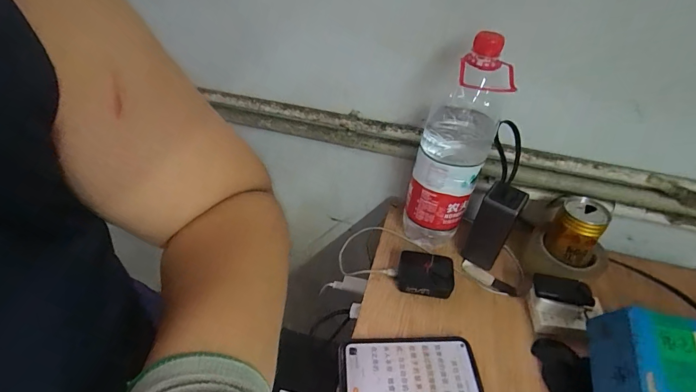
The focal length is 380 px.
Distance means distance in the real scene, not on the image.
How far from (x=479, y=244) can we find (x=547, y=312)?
209 millimetres

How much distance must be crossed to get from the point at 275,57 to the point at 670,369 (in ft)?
2.115

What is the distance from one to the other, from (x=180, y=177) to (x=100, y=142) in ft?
0.169

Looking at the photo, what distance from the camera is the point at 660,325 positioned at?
380mm

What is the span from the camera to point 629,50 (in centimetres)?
41.6

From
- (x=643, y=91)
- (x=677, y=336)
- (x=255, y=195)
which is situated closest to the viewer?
(x=255, y=195)

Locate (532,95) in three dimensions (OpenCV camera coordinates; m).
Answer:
(0.274, -0.149, 0.564)

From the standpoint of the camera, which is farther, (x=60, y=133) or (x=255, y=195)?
(x=255, y=195)

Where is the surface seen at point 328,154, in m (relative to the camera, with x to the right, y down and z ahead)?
(-0.034, -0.072, 0.661)

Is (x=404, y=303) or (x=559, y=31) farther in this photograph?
(x=404, y=303)

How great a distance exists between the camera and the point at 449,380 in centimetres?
44.5

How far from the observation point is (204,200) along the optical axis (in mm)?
269

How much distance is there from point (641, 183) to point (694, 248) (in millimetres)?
173

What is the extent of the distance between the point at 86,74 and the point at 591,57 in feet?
1.610

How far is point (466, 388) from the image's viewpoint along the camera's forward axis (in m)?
0.440

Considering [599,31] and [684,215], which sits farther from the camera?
[684,215]

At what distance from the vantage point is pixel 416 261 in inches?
21.85

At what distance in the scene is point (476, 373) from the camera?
454 millimetres

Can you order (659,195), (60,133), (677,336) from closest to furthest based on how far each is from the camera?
(60,133) → (677,336) → (659,195)

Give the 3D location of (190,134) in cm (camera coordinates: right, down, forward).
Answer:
(-10.5, -4.1, 25.4)

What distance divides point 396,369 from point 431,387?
4.3 centimetres

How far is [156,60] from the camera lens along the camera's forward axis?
23.8 cm

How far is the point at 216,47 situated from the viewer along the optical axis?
2.131 feet
